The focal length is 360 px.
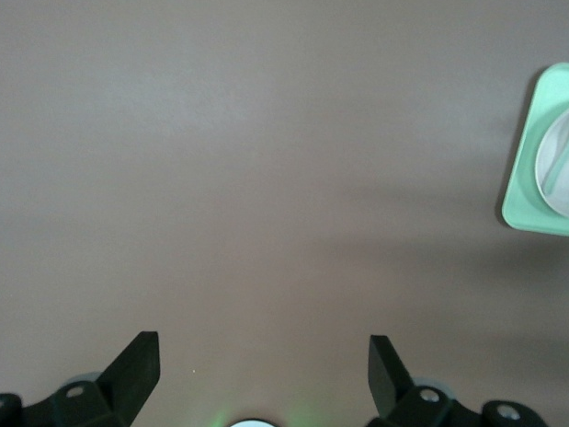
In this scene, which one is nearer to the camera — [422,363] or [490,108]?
[490,108]

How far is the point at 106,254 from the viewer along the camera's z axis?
2.006ft

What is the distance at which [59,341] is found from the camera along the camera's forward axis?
2.120ft

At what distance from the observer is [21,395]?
0.668 metres

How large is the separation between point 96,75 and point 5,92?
0.149 m

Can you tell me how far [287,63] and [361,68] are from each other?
0.113m

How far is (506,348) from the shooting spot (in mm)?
626

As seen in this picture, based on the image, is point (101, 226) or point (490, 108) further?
point (101, 226)

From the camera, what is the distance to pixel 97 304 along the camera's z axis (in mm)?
630

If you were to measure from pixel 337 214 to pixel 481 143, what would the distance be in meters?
0.251

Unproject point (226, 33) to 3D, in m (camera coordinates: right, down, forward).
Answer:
(-0.087, -0.270, 0.538)

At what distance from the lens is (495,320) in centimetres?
61.6

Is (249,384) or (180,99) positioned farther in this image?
(249,384)

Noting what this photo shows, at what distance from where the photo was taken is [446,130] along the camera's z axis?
1.826 ft

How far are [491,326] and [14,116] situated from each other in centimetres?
87.2

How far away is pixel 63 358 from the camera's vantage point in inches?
25.71

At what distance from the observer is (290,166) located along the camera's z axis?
574 millimetres

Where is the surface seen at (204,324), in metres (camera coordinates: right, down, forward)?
(-0.143, 0.198, 0.632)

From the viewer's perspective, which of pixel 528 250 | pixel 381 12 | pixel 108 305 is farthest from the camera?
pixel 108 305

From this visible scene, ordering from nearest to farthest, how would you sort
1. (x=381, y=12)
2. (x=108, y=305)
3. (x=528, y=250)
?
(x=381, y=12) → (x=528, y=250) → (x=108, y=305)

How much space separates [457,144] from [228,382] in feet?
1.881

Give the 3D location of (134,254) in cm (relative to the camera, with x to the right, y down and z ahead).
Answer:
(-25.7, 7.0, 61.0)

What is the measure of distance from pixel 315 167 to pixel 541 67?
0.372 m
